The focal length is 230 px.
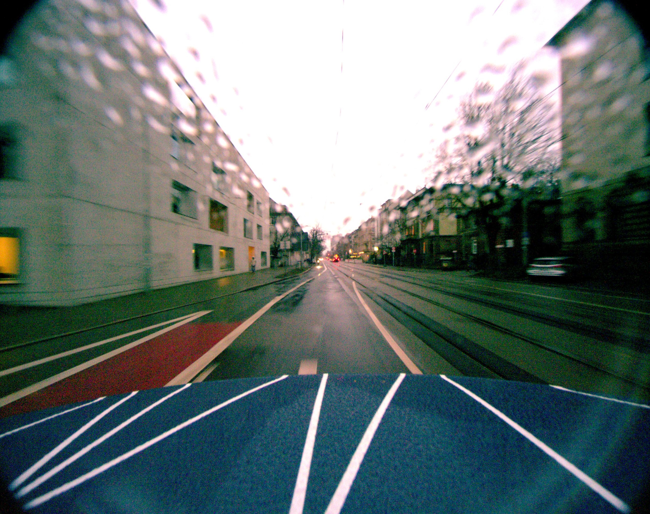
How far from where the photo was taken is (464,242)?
31.9 metres

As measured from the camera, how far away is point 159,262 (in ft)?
40.2

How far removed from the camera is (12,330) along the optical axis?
19.4ft

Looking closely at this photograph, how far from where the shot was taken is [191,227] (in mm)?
15305

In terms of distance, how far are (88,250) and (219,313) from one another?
18.7 ft

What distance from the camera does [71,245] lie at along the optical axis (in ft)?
26.3

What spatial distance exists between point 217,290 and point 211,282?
396 centimetres

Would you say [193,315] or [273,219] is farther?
[273,219]

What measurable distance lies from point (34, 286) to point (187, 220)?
25.8 ft

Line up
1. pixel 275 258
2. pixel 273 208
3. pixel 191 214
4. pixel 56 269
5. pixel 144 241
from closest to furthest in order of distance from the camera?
1. pixel 56 269
2. pixel 144 241
3. pixel 191 214
4. pixel 275 258
5. pixel 273 208

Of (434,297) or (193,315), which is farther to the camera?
(434,297)

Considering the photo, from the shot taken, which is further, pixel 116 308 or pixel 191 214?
pixel 191 214

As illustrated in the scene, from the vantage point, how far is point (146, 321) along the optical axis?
7.13m

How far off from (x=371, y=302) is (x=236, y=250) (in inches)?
716

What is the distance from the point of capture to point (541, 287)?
1195 cm

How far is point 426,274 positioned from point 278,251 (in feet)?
87.8

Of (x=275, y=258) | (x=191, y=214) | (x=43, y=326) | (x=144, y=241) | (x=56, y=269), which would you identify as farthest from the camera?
(x=275, y=258)

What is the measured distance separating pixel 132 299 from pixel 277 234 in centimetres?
3423

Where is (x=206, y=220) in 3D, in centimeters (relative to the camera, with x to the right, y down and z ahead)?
(-901, -291, 1716)

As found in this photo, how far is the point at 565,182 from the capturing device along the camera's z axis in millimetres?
18572

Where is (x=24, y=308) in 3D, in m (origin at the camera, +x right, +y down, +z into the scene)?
(-10.33, 1.66, 7.83)

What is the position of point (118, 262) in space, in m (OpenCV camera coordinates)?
(-8.94, 0.12, 9.83)

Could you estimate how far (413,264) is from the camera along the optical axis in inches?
1502
